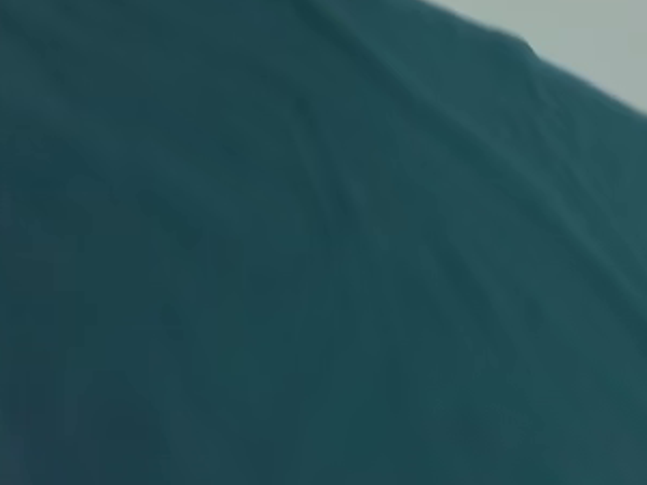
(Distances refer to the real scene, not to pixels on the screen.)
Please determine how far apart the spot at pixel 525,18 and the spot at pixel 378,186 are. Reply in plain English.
About 11.7in.

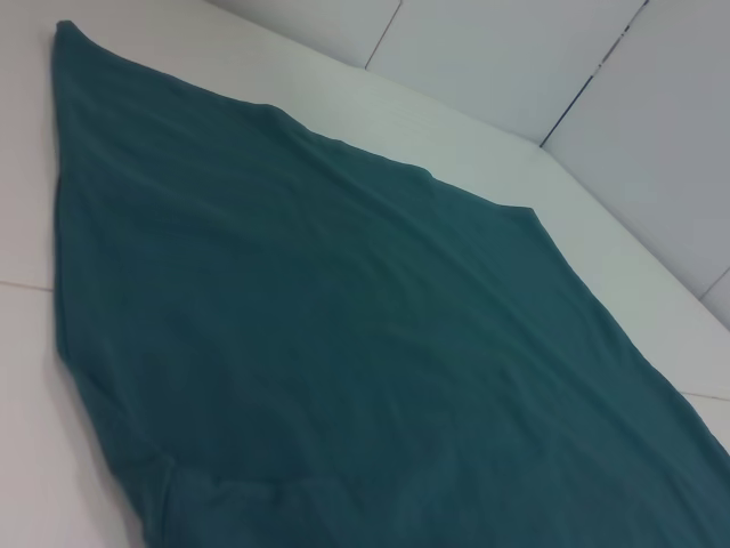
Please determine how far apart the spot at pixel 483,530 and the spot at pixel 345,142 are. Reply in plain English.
About 17.6in.

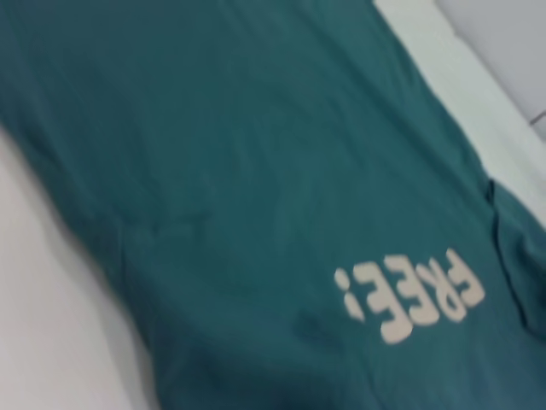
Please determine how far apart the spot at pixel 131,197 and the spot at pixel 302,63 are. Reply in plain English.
About 10.9in.

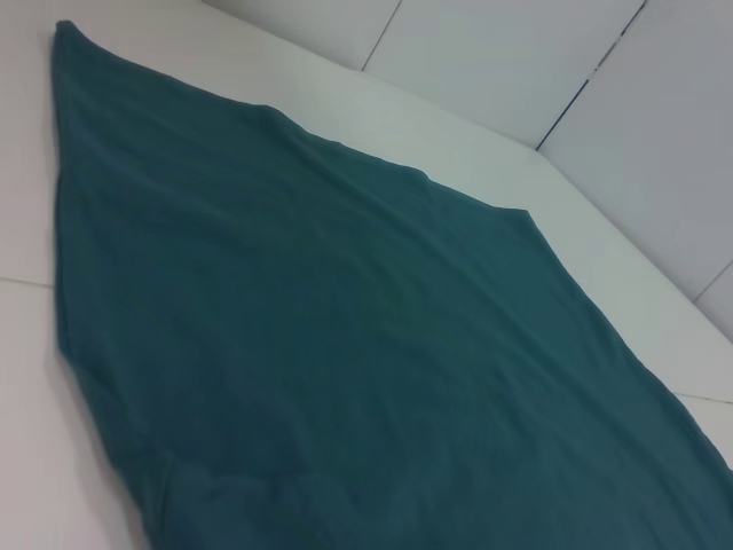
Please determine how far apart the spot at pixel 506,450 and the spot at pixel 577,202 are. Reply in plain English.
About 28.4in.

